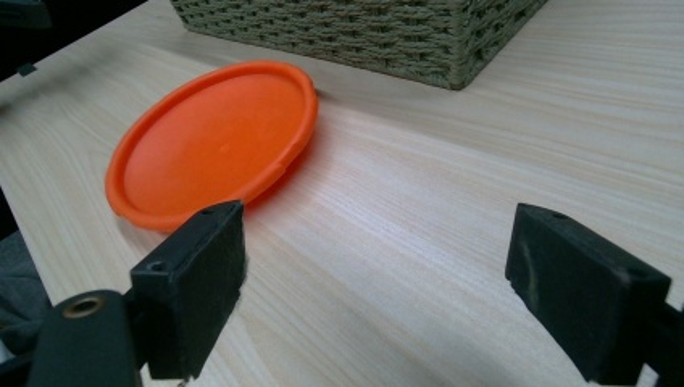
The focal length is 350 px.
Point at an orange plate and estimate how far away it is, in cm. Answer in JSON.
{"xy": [210, 147], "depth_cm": 24.9}
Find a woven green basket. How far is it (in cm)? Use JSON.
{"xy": [428, 41], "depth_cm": 21.5}
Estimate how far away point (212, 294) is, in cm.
7.5
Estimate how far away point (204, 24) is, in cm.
39.9
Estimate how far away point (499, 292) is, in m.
0.139
